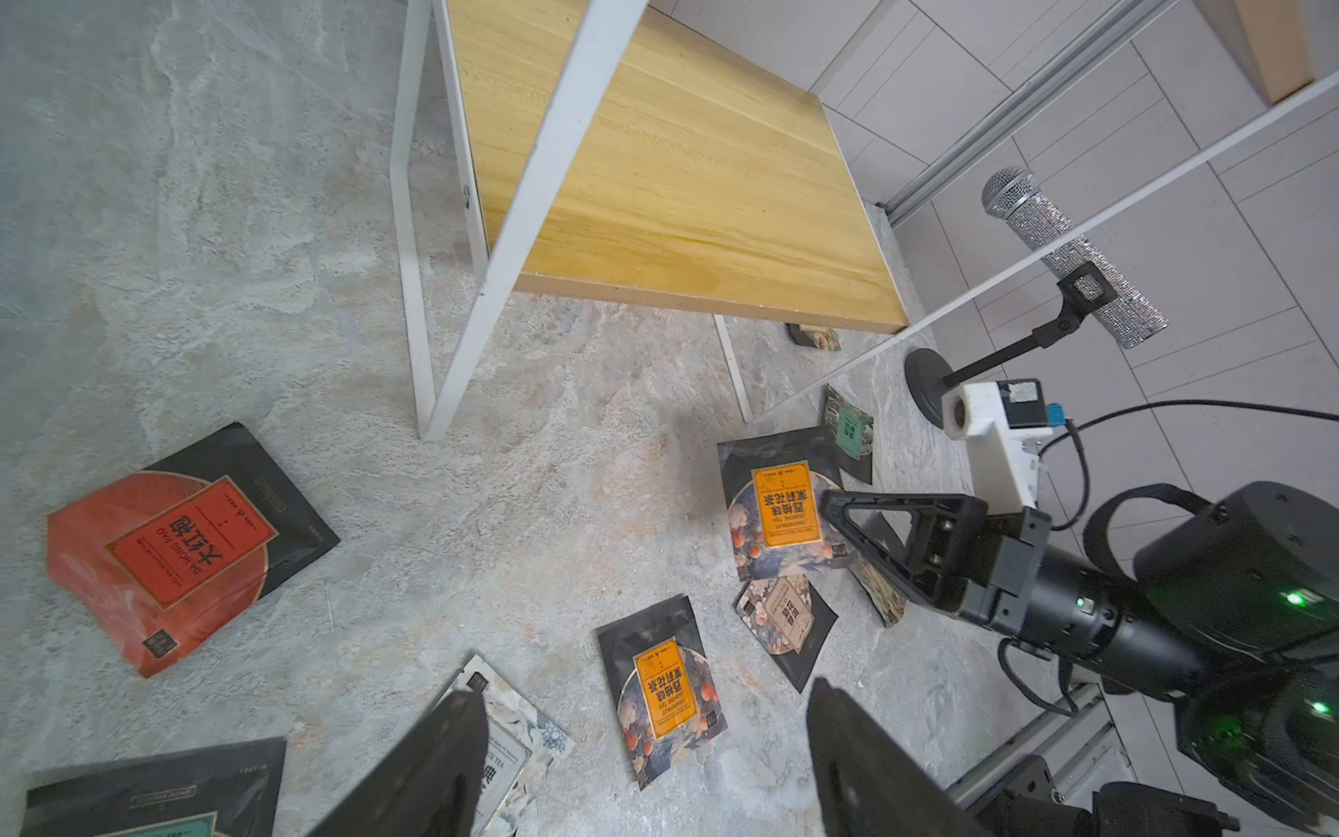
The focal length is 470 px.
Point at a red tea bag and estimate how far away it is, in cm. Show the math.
Position in the image: (182, 550)
Opposite edges: (133, 473), (237, 614)
Size in the image = √((237 - 133)² + (614 - 473)²) = 175 px
Physical size ≈ 7.9 cm
Distance = focal length · physical size / size in the image = 470 · 7.9 / 175 = 21.2 cm
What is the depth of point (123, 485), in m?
0.218
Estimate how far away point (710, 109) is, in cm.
27.3
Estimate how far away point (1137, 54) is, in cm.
57.9
